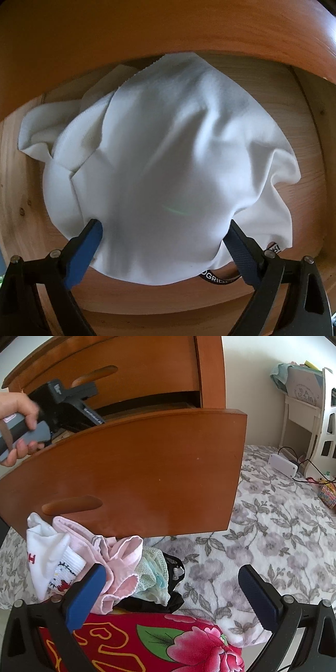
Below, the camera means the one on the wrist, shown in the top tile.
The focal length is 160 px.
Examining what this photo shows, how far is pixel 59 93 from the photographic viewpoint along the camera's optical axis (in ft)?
0.444

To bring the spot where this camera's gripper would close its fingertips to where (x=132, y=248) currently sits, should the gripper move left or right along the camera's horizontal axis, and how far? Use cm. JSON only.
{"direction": "left", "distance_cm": 1.9}

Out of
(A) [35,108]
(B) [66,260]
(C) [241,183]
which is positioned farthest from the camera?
(A) [35,108]

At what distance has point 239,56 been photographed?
0.144 m

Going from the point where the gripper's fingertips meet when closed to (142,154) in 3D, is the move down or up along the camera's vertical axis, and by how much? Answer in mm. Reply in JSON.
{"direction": "up", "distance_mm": 52}

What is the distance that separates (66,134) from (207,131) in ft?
0.336

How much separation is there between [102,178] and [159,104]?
0.221ft

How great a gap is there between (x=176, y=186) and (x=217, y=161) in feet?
0.096

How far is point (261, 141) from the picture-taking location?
0.107 metres

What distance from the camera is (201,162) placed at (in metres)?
0.094

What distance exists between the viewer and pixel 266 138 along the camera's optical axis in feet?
0.352

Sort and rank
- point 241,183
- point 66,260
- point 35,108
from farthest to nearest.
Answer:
point 35,108, point 241,183, point 66,260

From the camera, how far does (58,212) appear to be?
10.2 cm

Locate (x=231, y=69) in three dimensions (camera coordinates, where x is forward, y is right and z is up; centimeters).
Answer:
(14.6, 7.3, 11.3)

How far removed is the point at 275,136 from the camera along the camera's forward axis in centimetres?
10.8

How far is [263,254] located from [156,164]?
86 millimetres

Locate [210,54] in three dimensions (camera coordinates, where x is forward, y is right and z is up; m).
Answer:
(0.141, 0.048, 0.128)

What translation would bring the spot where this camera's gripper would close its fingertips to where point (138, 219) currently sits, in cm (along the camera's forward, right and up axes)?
(-2.5, -1.4, 0.7)

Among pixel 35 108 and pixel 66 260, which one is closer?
pixel 66 260

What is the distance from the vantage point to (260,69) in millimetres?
147

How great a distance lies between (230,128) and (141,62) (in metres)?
0.109

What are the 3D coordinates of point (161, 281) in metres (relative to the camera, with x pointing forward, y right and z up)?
(0.095, -0.004, -0.083)

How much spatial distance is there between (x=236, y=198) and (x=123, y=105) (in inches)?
4.02

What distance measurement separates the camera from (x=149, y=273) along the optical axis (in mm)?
96

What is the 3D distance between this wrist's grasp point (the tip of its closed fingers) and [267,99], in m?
0.177

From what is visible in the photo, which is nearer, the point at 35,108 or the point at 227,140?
the point at 227,140
